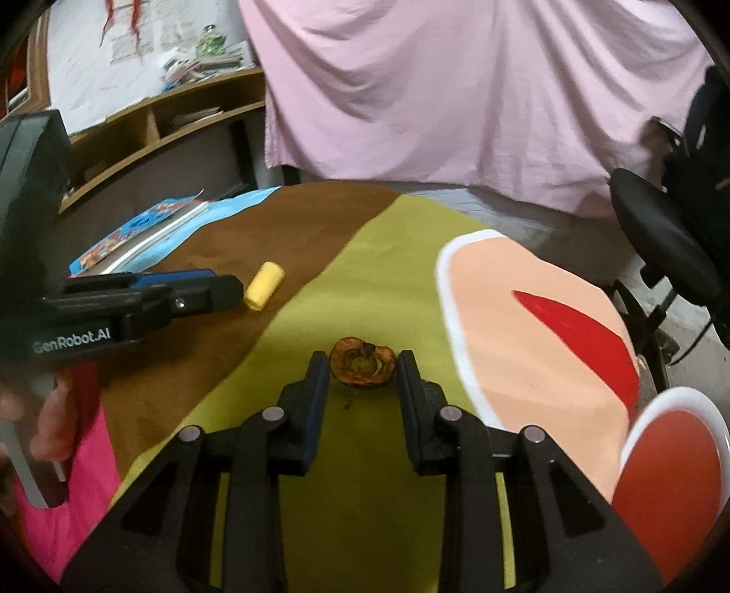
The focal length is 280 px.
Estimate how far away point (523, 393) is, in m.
0.11
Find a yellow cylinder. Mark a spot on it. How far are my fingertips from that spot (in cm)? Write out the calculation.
Where the fingertips would meet: at (362, 367), depth ~ 12.9 cm
Yellow cylinder: at (269, 277), depth ~ 16.5 cm
Forward = object depth - fingertip depth = 16.5 - 12.9 = 3.6 cm
Right of the fingertips ~ -5.6 cm
Down from the fingertips ~ -4.5 cm
Total distance = sqrt(forward**2 + right**2 + down**2) = sqrt(3.6**2 + (-5.6)**2 + (-4.5)**2) = 8.0 cm
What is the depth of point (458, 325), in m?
0.13
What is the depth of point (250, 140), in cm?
109.6
